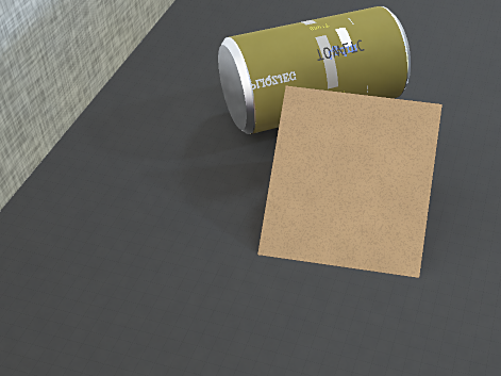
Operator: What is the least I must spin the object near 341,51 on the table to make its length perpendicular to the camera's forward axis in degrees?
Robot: 20°
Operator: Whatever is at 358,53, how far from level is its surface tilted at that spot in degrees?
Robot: 48°
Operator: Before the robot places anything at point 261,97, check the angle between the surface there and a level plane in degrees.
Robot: 71°
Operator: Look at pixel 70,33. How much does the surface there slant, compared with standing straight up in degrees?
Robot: 0°
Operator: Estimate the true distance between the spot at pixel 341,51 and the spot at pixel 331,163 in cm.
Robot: 9 centimetres
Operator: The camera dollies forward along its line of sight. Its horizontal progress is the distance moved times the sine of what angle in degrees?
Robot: 48°
